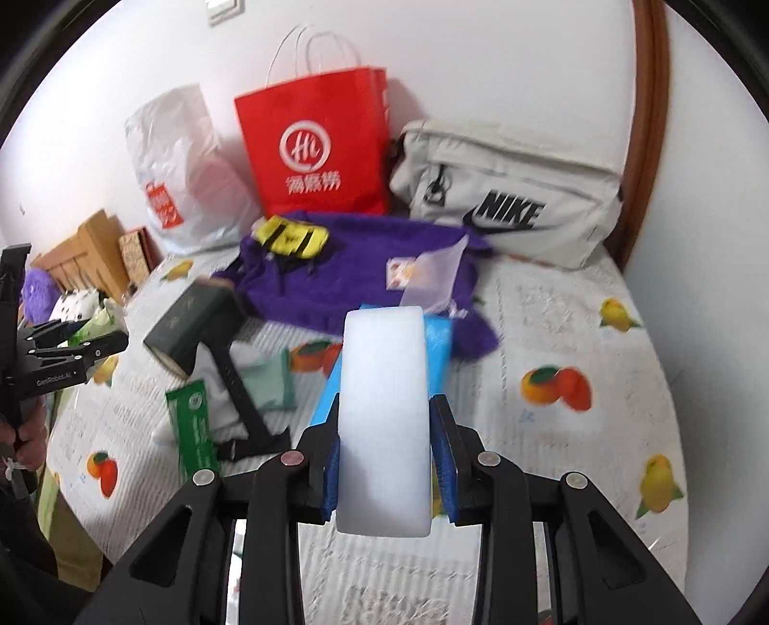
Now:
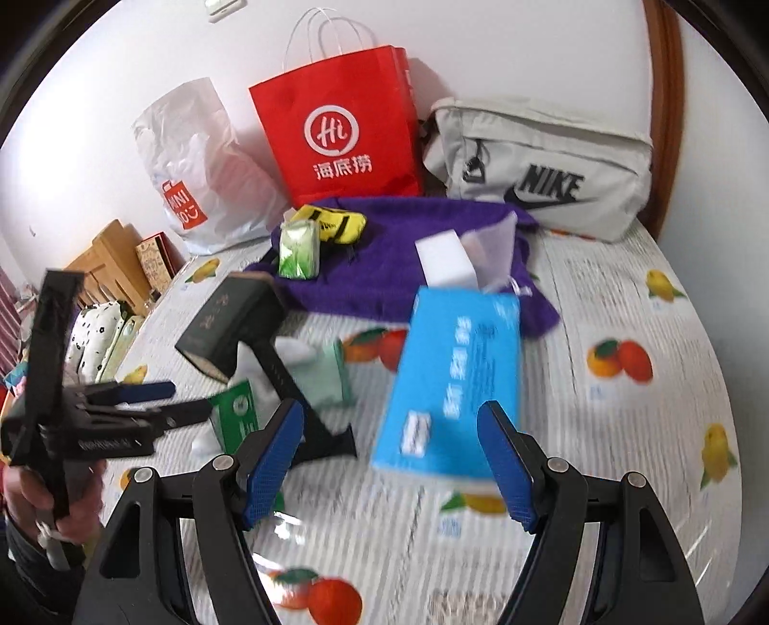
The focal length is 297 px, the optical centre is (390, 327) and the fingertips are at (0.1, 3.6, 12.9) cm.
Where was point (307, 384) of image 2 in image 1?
[254, 387]
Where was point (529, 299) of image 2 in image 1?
[464, 322]
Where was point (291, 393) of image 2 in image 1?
[240, 393]
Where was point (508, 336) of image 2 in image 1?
[431, 358]
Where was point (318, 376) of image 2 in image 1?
[265, 380]
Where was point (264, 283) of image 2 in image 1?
[224, 291]
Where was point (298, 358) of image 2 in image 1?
[249, 363]
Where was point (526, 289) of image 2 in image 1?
[462, 313]
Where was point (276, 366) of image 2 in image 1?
[229, 368]
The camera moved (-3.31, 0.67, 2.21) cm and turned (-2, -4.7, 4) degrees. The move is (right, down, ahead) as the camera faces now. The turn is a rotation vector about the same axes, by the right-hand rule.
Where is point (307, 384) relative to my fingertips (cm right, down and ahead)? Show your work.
Match in image 1: (254, 387)
Lens distortion: too large to triangulate
Depth by eye: about 26.6 cm
Right of the camera: about -7.8 cm
Down from the camera: about 5.3 cm
From the fingertips = (right, down, depth) - fingertips = (-7.8, 5.3, 26.6) - (0.1, 3.6, 12.9) = (-7.9, 1.7, 13.7) cm
Between the fingers? no
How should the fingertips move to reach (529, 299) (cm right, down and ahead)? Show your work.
Match in image 1: (464, 322)
Lens distortion: too large to triangulate
Depth by eye: about 25.9 cm
Right of the camera: about 13.2 cm
Down from the camera: about -2.7 cm
From the fingertips = (right, down, depth) - fingertips = (13.2, -2.7, 25.9) - (0.1, 3.6, 12.9) = (13.1, -6.3, 13.0) cm
Between the fingers? no
